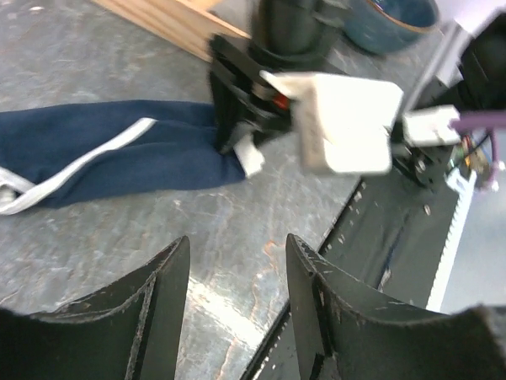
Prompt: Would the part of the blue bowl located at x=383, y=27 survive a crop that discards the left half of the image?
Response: yes

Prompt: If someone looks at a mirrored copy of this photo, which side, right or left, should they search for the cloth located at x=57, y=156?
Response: right

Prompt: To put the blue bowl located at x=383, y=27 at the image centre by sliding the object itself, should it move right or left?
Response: left

